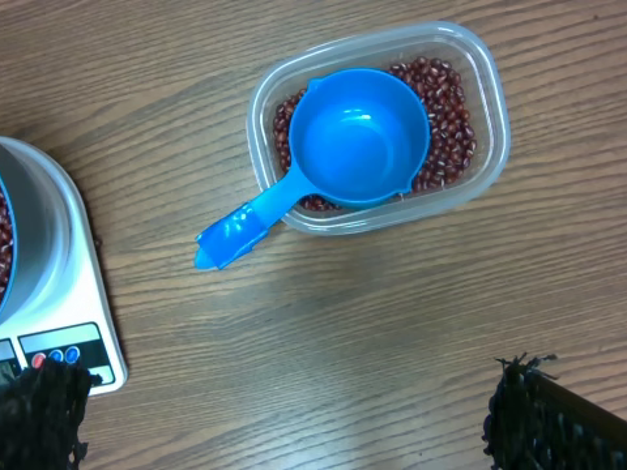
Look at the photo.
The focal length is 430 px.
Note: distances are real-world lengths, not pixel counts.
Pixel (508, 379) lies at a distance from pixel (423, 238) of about 256 mm.
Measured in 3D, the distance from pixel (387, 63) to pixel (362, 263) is 151 mm.
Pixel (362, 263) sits 346 mm from the camera.
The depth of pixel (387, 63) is 288 mm.
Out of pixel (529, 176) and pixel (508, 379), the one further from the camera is pixel (529, 176).
